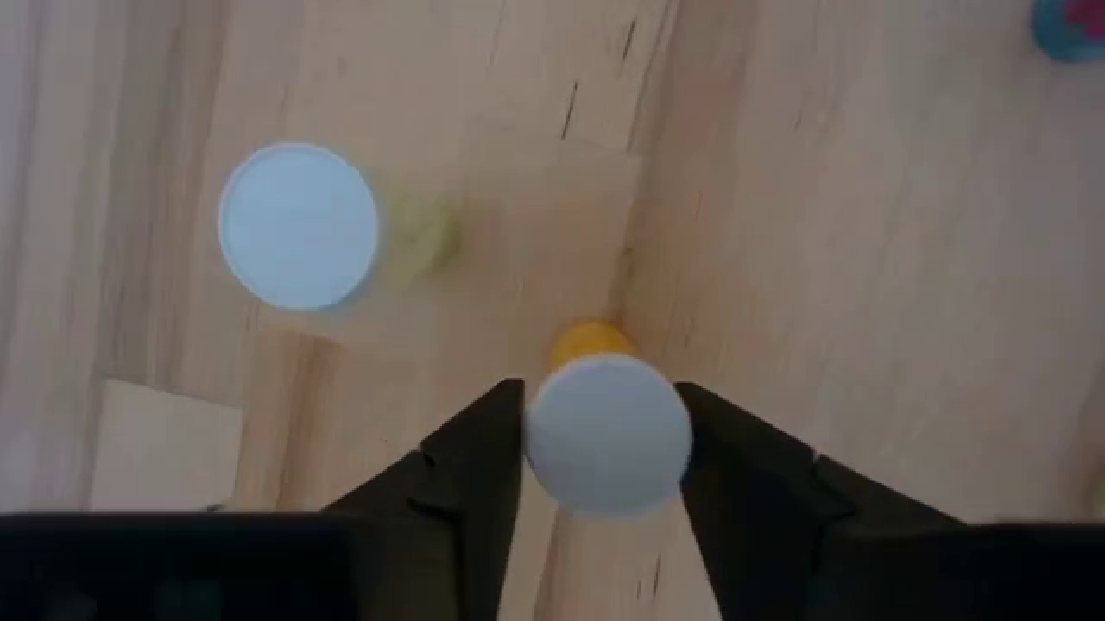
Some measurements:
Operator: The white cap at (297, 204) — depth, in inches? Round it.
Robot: 3 inches
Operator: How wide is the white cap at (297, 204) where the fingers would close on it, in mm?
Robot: 26 millimetres
